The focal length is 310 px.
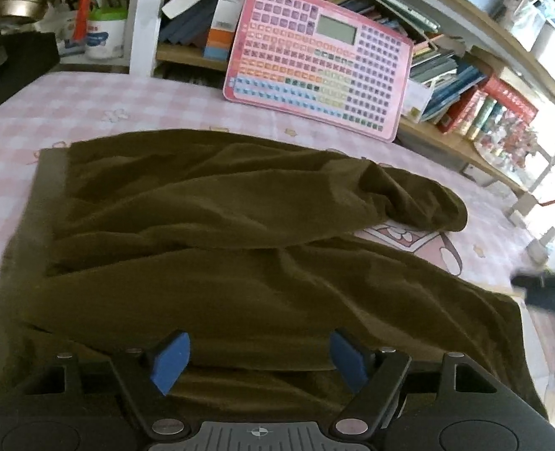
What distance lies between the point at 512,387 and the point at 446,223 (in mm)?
221

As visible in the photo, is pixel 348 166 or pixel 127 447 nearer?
pixel 127 447

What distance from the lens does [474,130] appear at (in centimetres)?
67.9

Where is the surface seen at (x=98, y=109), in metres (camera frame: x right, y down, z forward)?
(-0.234, -0.162, 0.349)

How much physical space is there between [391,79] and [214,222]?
1.498ft

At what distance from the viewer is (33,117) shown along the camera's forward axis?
0.304 metres

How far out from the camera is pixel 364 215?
0.994 feet

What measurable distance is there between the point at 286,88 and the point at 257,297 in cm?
37.1

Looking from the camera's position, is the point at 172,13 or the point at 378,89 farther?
the point at 378,89

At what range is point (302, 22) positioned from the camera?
1.415 ft

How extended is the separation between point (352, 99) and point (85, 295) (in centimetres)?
48.8

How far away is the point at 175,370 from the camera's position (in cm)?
10.6

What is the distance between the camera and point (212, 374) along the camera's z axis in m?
0.161

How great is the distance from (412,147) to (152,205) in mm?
572

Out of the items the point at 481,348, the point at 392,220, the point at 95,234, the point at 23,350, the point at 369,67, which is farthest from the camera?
the point at 369,67

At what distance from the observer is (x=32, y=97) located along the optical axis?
1.114 ft

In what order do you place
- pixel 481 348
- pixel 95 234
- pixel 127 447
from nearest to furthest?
pixel 127 447
pixel 95 234
pixel 481 348

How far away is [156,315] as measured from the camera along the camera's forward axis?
17.2cm

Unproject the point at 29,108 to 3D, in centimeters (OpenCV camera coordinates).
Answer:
(-34.3, -17.9, 31.6)

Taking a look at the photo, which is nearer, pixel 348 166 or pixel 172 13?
pixel 348 166

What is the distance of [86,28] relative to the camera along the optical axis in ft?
1.326

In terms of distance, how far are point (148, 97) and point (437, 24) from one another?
49.4cm

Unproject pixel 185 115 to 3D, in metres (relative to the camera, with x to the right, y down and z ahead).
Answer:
(-0.120, -0.148, 0.388)
